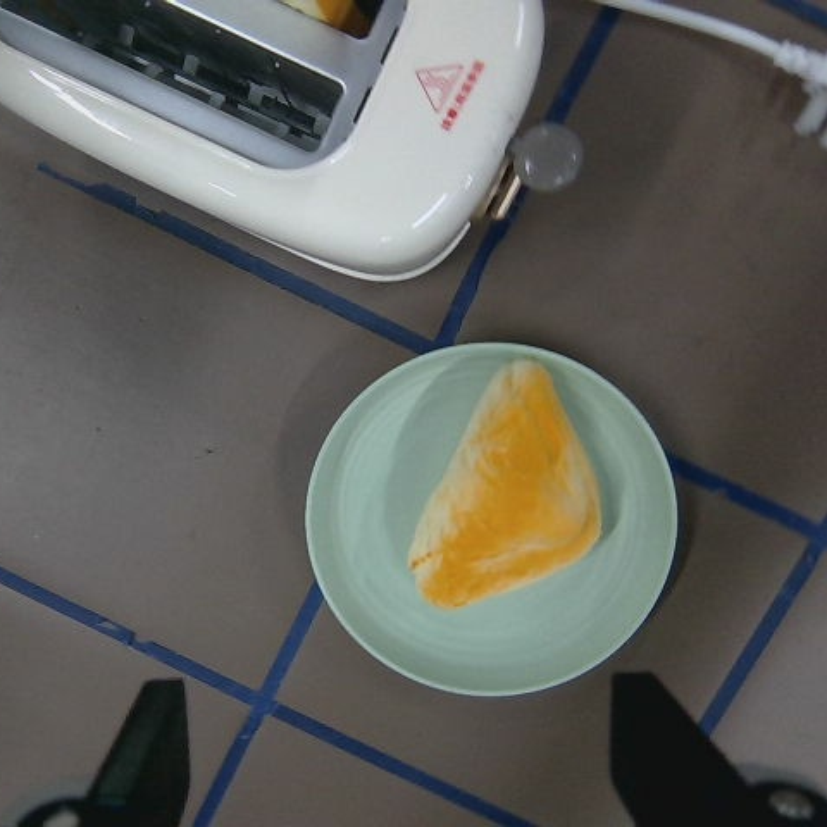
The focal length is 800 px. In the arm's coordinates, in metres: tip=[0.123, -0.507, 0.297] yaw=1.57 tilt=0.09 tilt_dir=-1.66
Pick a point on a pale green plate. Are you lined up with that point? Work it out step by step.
Pale green plate: pixel (536, 636)
Spot straight below the gripper: (407, 471)
Error right in the image ≈ 0.074 m
Error up in the image ≈ -0.097 m
Image right, in the arm's axes = (cos(yaw), sin(yaw)) = (cos(1.57), sin(1.57)) = (0.001, 1.000)
Image up, in the arm's axes = (-sin(yaw), cos(yaw)) = (-1.000, 0.001)
Move = error right × image right + error up × image up = 0.074 × (0.001, 1.000) + (-0.097) × (-1.000, 0.001) = (0.097, 0.074) m
Target = tip + move = (0.123, -0.507) + (0.097, 0.074) = (0.220, -0.433) m
Length of the move = √(0.097² + 0.074²) = 0.122 m
Lined up (within 0.02 m)? 0.122 ≥ 0.02, so no
